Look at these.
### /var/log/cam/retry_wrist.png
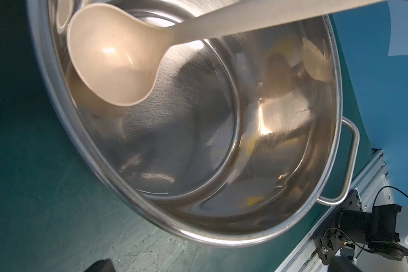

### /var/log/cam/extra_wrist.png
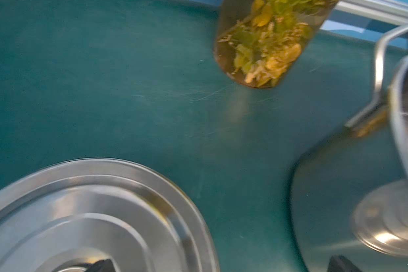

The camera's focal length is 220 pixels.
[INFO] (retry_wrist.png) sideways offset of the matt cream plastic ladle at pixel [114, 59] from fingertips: left 0.099 m
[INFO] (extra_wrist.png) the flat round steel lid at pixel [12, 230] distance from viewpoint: 0.199 m
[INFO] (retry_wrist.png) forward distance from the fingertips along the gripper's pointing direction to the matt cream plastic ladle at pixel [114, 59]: 0.148 m
